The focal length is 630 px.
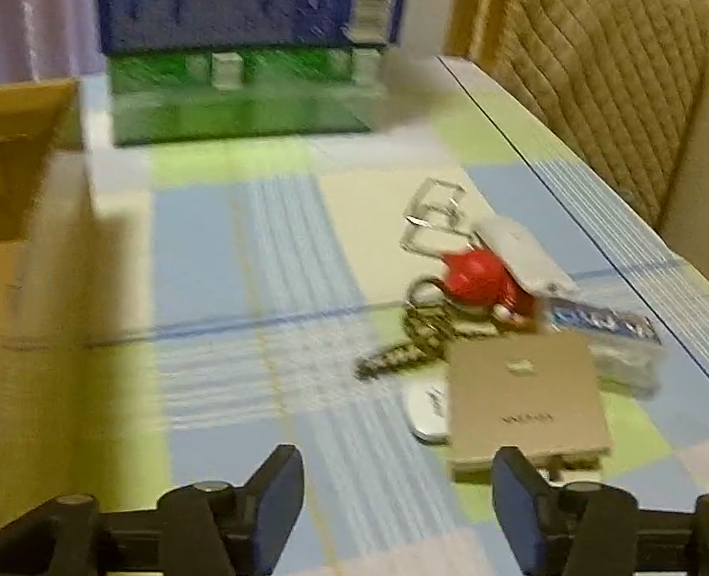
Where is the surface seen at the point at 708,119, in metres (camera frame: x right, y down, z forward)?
(0.624, -0.308, 0.964)

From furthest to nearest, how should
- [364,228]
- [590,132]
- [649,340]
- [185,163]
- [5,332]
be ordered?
[590,132], [185,163], [364,228], [649,340], [5,332]

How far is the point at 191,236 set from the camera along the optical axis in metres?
0.477

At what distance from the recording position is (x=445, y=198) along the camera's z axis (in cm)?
55.6

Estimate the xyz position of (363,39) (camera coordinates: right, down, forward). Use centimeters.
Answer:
(0.6, -23.4, 56.1)

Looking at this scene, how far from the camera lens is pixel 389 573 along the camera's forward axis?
286mm

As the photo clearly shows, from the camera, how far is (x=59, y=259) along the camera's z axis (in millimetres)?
316

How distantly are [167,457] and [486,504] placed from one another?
17.6 cm

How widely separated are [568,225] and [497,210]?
0.220ft

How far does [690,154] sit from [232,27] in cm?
88.1

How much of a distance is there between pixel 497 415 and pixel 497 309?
10.2cm

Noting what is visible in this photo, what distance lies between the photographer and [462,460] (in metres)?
0.315

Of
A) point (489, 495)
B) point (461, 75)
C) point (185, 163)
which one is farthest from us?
point (461, 75)

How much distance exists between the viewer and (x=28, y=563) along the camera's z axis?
3.18 inches

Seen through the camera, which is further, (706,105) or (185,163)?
(706,105)

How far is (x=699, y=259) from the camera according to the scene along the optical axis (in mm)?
1044

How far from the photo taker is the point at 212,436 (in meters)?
0.341

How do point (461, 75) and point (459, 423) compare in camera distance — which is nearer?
point (459, 423)

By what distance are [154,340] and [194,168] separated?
21.7 cm

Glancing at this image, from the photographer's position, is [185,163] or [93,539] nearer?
[93,539]

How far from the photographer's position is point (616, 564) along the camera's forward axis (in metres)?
0.073

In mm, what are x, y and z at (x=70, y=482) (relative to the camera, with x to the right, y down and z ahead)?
(-149, 99, 292)

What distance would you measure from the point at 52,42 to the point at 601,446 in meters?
1.559
